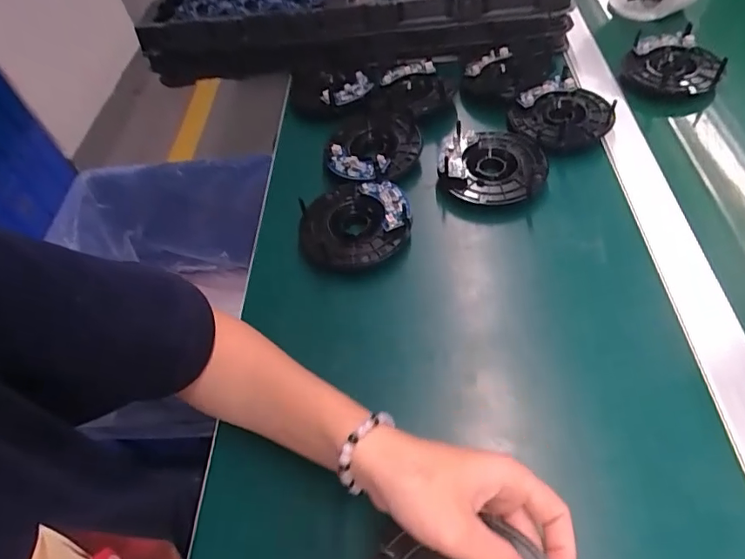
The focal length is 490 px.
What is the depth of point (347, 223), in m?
0.42
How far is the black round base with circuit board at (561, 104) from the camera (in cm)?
49.0
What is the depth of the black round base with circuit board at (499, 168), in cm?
46.2
